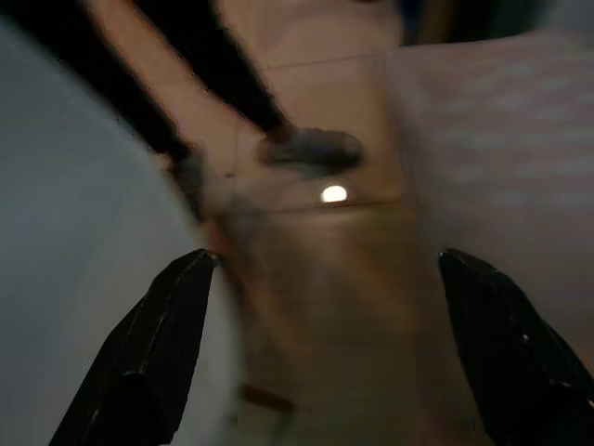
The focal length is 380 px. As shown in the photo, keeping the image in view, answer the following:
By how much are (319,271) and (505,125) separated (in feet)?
2.06

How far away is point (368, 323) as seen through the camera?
0.81 m

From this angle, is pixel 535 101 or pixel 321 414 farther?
pixel 321 414

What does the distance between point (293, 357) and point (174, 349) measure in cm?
76.8

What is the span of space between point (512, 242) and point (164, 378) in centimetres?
24.4

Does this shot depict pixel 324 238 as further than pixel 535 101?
Yes

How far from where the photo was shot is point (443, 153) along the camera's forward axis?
0.981 feet

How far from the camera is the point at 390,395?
77.3 cm

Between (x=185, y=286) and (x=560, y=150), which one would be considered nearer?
(x=185, y=286)

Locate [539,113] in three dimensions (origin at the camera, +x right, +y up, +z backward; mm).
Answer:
(162, 74, -262)

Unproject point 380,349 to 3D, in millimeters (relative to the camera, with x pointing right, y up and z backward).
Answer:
(162, -265, -791)

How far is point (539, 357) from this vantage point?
0.07 m

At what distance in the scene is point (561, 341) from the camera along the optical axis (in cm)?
7.3

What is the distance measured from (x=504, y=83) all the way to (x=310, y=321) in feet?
2.10

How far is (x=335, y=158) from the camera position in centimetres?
99.5

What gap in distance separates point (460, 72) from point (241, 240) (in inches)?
27.93

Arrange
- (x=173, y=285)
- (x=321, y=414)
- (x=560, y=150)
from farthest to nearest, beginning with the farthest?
(x=321, y=414)
(x=560, y=150)
(x=173, y=285)

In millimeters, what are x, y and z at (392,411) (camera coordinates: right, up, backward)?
(180, -380, -767)

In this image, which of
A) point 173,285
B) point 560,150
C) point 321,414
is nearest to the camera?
point 173,285

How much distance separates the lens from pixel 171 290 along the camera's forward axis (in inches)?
3.21

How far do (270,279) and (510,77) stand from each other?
67.4cm

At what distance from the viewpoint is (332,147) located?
0.96 m

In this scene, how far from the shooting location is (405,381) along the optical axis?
0.78 meters
